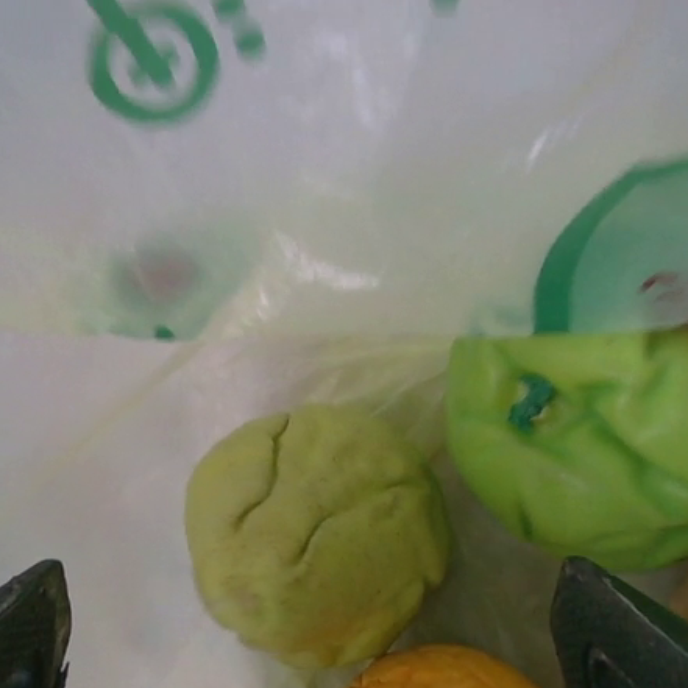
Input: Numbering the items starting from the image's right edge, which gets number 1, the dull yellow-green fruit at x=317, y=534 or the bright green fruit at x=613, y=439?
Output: The bright green fruit.
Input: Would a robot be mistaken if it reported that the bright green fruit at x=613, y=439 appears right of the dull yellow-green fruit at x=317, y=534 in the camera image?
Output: No.
